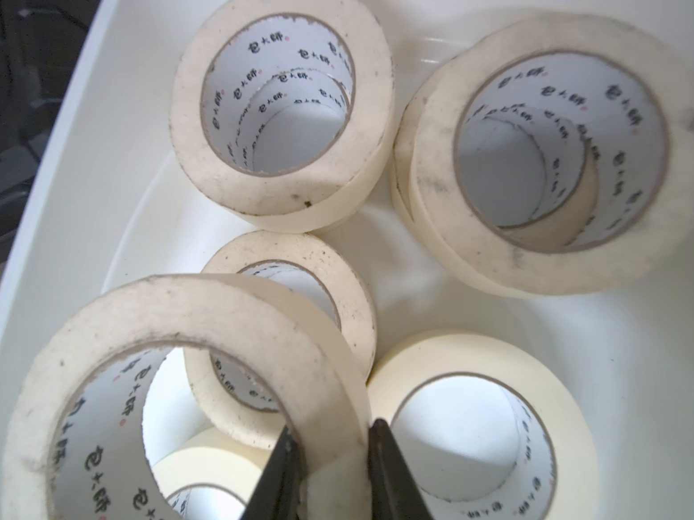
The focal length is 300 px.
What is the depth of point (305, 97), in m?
0.22
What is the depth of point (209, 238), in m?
0.22
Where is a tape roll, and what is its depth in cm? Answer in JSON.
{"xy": [274, 56], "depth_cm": 17.5}
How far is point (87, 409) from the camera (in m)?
0.09
